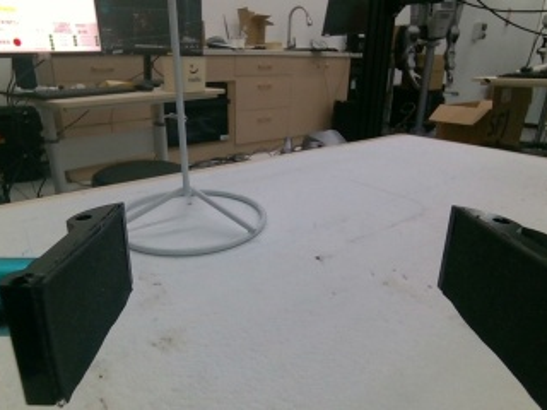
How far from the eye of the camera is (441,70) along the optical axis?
3.67m

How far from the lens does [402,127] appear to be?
12.183ft

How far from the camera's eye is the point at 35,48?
1395 mm

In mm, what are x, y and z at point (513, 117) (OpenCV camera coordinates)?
(1413, -521, 2280)

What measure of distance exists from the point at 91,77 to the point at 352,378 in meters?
2.53

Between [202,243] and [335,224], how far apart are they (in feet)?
0.39

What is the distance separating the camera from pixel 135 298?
221 millimetres

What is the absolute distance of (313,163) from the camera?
1.721 feet

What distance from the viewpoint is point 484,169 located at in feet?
1.66

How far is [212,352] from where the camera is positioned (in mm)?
182

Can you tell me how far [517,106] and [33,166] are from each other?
3.06 m

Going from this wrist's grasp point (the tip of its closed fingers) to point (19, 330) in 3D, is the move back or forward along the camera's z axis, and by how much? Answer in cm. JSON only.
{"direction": "back", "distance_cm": 5.4}

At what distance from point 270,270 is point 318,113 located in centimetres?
341.3

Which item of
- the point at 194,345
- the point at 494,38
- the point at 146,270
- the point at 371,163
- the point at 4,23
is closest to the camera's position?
the point at 194,345

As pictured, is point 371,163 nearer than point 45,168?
Yes

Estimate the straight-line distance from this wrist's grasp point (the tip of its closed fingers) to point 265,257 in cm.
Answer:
16.2

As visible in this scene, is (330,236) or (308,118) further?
(308,118)

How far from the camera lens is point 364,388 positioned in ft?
0.55

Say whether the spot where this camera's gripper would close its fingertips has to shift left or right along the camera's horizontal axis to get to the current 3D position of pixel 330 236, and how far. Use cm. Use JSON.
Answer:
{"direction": "right", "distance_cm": 4.5}

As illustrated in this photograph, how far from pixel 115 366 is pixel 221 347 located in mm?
51

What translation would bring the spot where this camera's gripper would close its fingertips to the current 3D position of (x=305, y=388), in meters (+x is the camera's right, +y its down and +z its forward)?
(0.012, 0.074, 0.051)

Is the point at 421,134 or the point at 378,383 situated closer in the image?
the point at 378,383

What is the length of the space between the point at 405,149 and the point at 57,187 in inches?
63.57

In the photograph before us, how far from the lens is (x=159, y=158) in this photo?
2.02 m

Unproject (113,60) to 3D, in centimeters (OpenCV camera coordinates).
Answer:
(-102.3, -92.4, 229.7)

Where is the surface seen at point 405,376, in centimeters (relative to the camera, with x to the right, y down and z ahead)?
(6.1, 7.9, 17.5)

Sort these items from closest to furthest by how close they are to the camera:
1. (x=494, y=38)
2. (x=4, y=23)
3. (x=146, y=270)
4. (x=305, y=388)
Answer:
(x=305, y=388) → (x=146, y=270) → (x=4, y=23) → (x=494, y=38)
